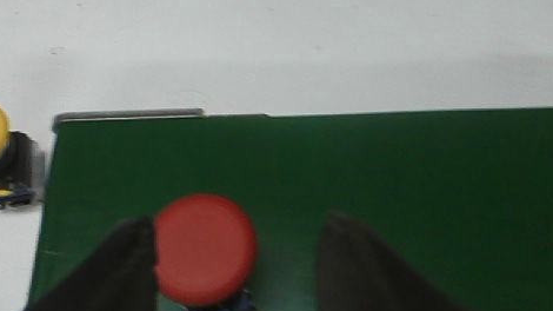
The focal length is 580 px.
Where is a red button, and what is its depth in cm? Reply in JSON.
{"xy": [206, 245], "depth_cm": 21.6}
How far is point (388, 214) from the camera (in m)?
0.269
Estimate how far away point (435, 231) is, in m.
0.265
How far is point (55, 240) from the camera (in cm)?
27.4
